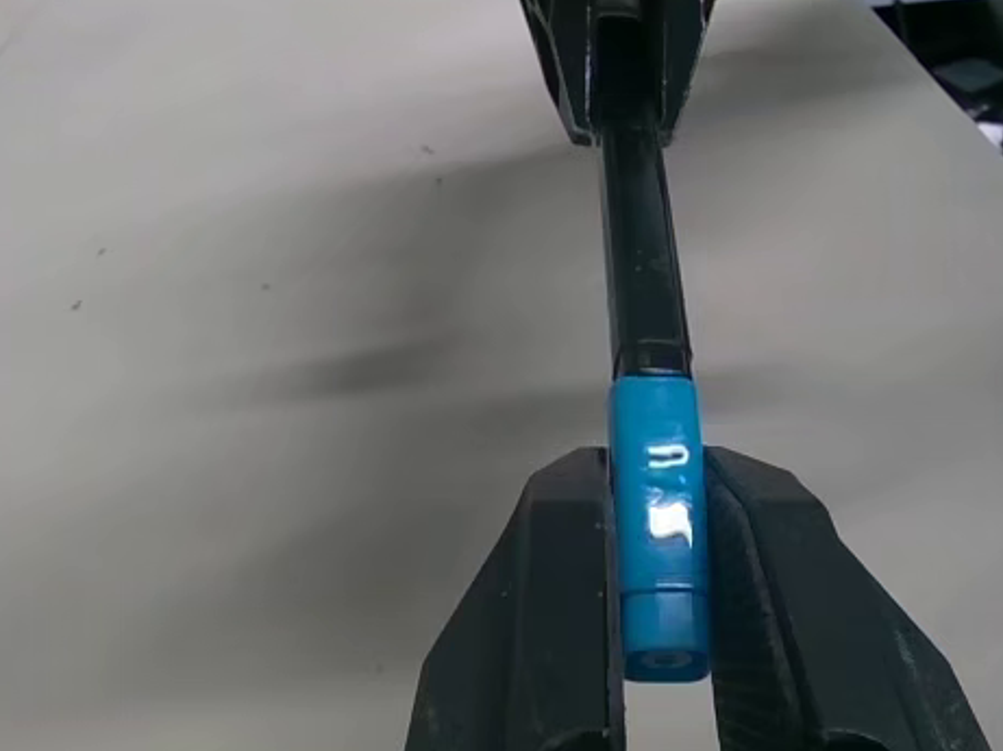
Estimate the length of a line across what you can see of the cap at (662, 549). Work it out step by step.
Actual size ~ 3.4 cm
Opposite edges: (651, 376), (671, 682)
Size in pixels = sqrt((671 - 651)**2 + (682 - 376)**2) = 307 px
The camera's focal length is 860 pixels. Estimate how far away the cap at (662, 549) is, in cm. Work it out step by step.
Depth = focal length * actual size / size in pixels = 860 * 3.4 / 307 = 9.5 cm
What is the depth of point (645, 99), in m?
0.139
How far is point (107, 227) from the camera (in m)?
0.278
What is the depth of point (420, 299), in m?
0.231
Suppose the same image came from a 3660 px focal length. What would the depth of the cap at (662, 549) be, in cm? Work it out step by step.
Depth = focal length * actual size / size in pixels = 3660 * 3.4 / 307 = 40.5 cm
